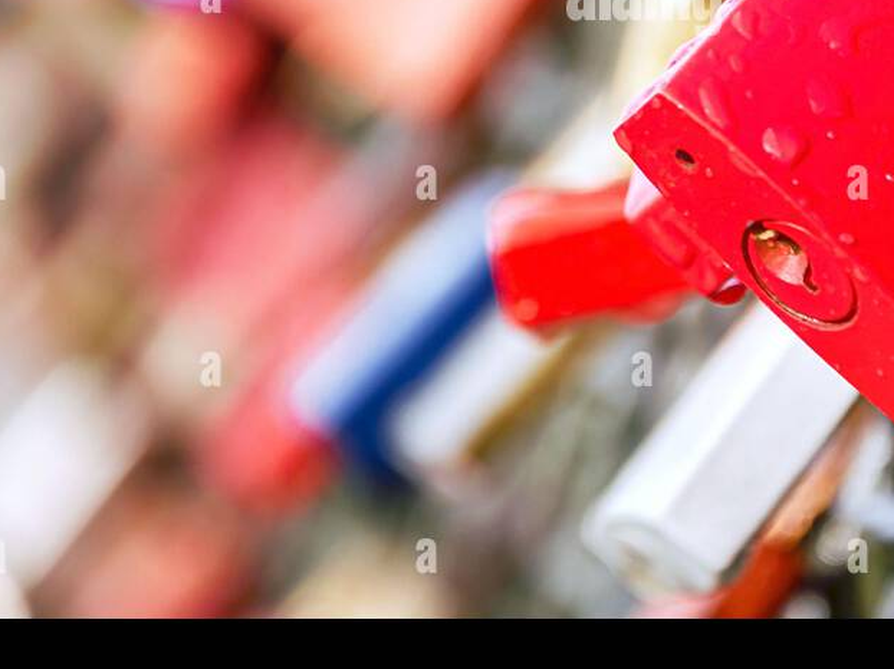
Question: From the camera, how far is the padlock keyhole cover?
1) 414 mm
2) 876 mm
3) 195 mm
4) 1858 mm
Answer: 3)

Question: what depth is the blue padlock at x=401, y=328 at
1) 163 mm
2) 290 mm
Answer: 2)

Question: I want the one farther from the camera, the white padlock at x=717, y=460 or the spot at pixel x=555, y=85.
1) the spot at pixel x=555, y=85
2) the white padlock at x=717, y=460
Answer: 1)

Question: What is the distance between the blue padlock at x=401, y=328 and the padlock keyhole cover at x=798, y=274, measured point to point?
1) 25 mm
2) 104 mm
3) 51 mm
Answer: 2)

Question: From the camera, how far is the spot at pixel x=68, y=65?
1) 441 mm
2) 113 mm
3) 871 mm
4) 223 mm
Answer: 1)

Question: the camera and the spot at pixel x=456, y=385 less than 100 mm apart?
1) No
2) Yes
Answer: 1)

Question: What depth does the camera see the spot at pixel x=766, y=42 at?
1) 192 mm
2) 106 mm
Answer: 1)

